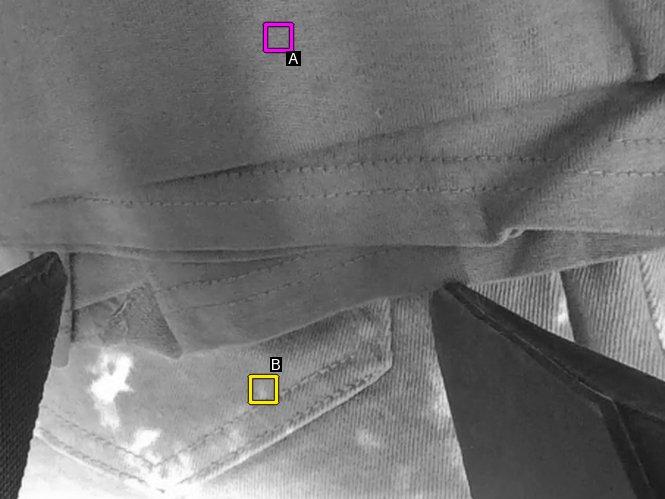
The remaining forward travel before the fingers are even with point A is 2 cm.
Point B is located 3 cm from the end effector's fingertips.
